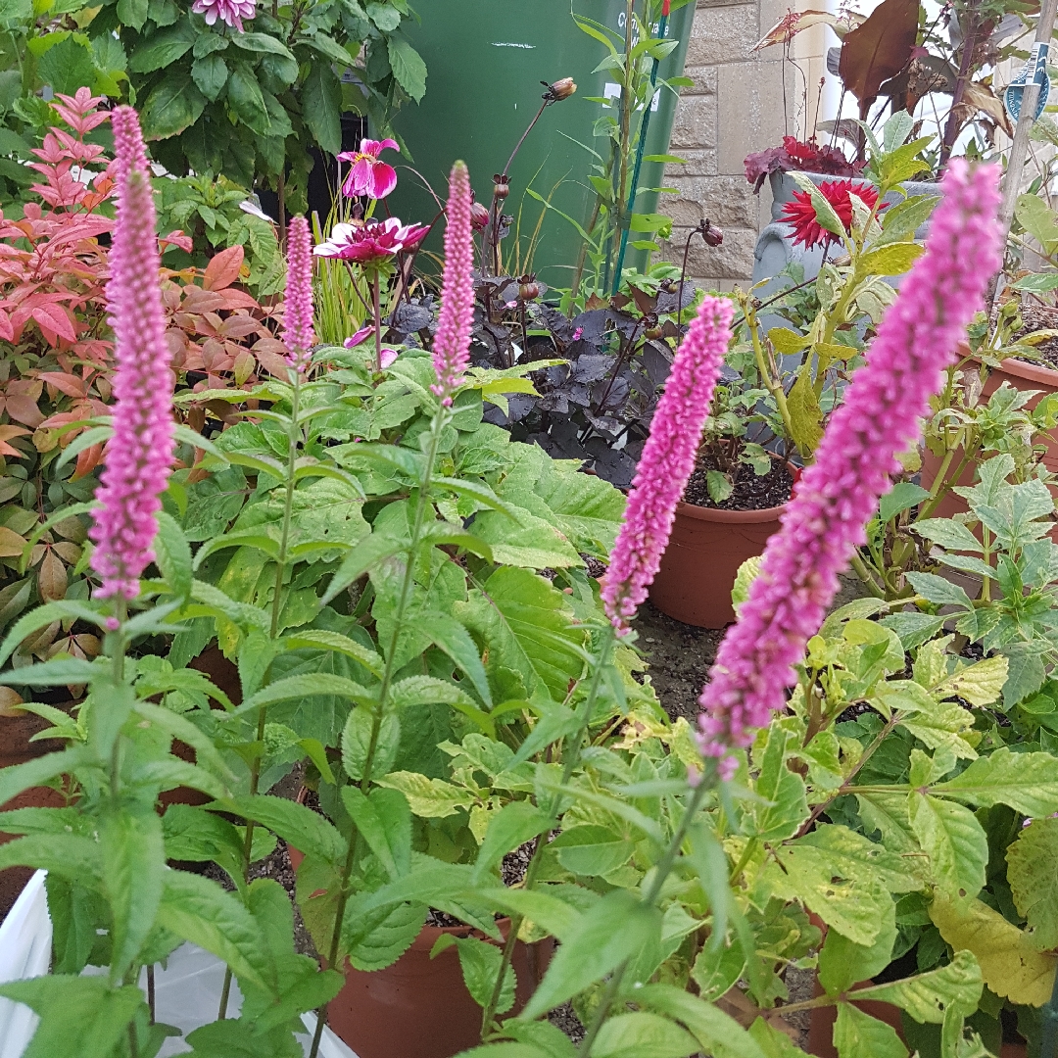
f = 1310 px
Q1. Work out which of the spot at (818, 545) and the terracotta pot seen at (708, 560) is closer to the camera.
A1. spot at (818, 545)

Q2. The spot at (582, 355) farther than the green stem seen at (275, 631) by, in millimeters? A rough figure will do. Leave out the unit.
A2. 538

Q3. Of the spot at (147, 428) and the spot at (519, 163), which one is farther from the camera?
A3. spot at (519, 163)

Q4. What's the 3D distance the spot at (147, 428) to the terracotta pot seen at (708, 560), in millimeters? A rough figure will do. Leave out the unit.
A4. 973

